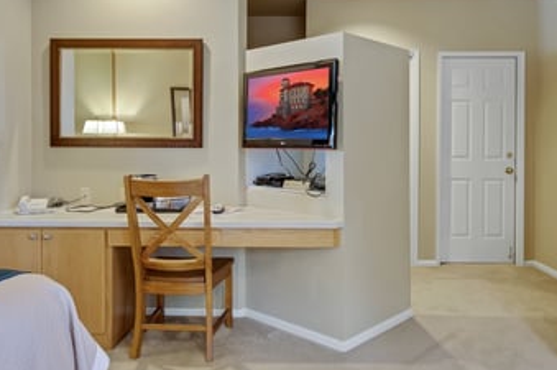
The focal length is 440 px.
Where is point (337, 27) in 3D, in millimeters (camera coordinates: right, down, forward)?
(586, -1560, 4269)

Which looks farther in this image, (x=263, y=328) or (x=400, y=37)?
(x=400, y=37)

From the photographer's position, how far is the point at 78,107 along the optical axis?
120 inches

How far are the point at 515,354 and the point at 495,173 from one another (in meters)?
2.18

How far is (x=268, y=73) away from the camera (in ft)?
9.46

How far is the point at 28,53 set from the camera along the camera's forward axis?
3.00 m

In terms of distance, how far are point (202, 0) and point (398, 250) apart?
216 centimetres

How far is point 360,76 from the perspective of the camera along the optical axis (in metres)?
2.62

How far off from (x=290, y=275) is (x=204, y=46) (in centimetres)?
164

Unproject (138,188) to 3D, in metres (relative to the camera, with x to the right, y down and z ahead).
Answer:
(-0.74, 0.01, 2.37)

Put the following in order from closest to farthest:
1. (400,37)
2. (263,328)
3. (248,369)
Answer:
(248,369)
(263,328)
(400,37)

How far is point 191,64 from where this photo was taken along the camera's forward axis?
300 centimetres

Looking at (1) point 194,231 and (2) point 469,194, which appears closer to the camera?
(1) point 194,231

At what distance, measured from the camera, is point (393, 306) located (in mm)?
2983

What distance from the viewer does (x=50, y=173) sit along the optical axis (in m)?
3.10

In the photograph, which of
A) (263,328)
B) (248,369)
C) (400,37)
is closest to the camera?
(248,369)

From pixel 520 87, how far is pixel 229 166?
9.82 ft

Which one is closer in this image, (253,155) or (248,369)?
(248,369)

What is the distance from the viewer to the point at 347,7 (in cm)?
423

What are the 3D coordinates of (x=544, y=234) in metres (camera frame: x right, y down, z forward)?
(2.51, 0.46, 4.14)

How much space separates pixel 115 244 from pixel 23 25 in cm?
164

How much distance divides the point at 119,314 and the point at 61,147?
121 centimetres

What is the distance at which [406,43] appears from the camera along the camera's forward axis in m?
4.22
